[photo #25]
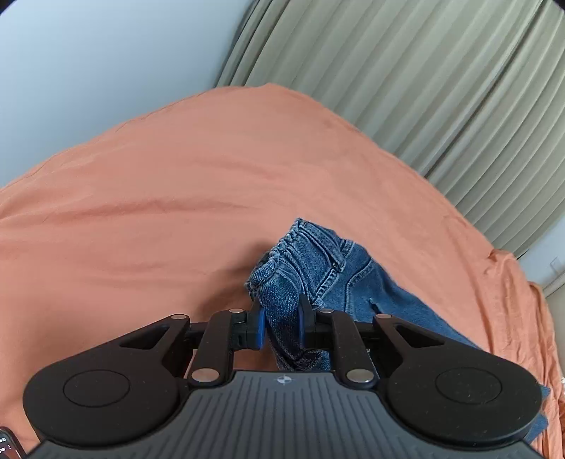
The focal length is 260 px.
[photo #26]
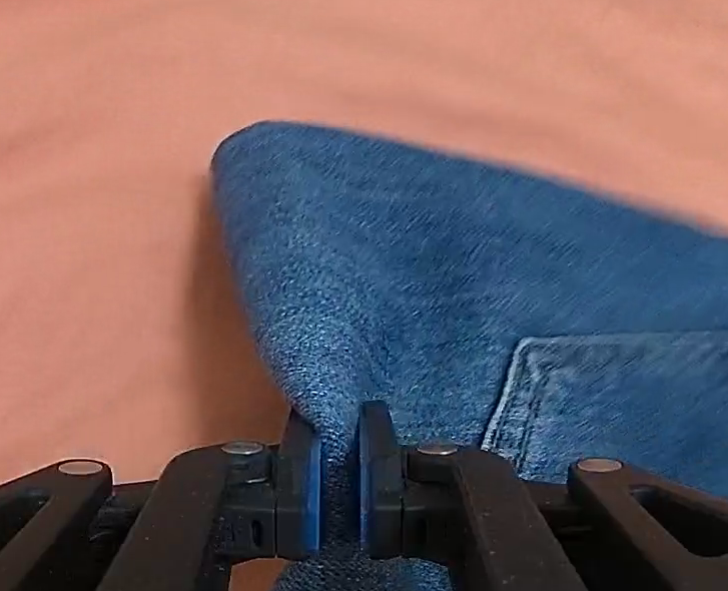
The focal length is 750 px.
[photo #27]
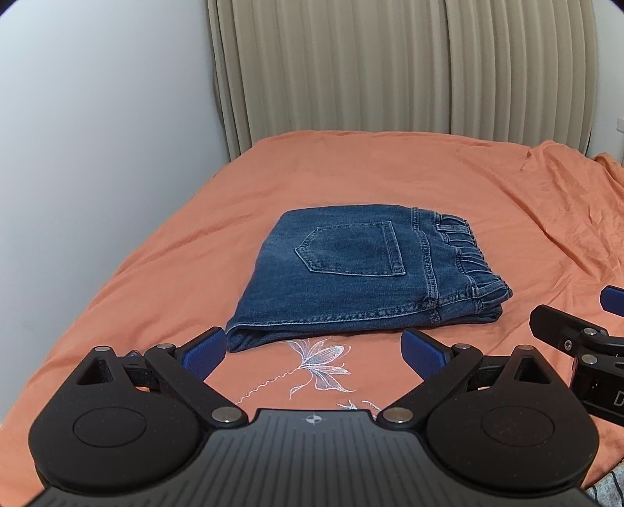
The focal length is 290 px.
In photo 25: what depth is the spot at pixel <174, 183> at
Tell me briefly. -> Roughly 10 inches.
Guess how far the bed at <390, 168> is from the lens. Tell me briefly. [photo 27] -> Around 30 inches.
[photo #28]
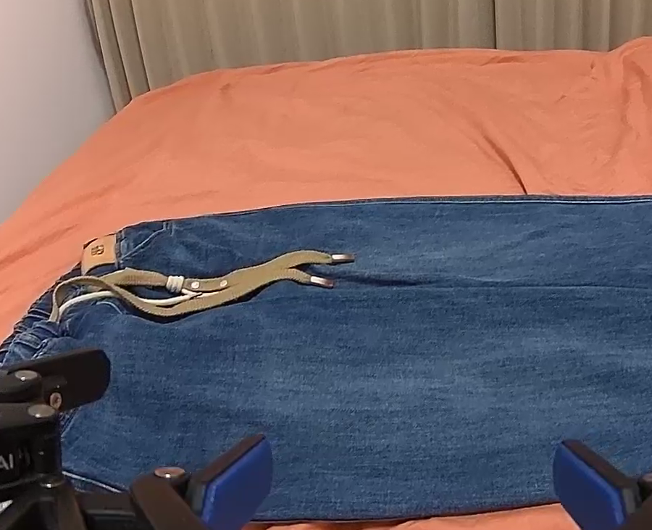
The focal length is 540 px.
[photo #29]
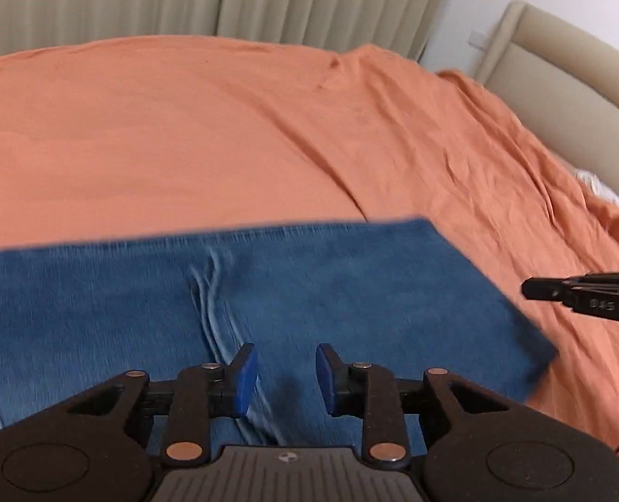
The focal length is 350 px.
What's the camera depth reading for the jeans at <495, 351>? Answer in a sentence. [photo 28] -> That's 17 inches.
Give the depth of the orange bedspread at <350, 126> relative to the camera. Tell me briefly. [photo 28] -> About 34 inches.
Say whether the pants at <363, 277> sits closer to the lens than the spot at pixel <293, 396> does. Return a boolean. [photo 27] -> false
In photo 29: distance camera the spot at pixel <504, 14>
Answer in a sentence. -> I'd say 44 inches.
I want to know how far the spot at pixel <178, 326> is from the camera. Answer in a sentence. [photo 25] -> The depth is 3 inches.
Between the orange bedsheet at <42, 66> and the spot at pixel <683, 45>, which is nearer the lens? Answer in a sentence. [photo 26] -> Pretty sure it's the orange bedsheet at <42, 66>.
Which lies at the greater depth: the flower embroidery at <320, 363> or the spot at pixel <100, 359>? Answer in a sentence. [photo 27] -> My answer is the flower embroidery at <320, 363>.
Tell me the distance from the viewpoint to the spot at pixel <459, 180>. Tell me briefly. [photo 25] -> Roughly 51 inches.
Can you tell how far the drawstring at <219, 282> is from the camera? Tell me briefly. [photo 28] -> Around 22 inches.
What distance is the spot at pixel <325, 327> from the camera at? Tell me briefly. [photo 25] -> Close to 4 inches.
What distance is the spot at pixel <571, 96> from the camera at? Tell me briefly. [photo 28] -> Around 34 inches.
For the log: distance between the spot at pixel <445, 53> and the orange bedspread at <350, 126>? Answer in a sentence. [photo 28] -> My estimate is 17 inches.
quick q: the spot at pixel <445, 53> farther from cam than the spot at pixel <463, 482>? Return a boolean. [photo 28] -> true
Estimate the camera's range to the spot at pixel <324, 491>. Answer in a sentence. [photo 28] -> That's 14 inches.
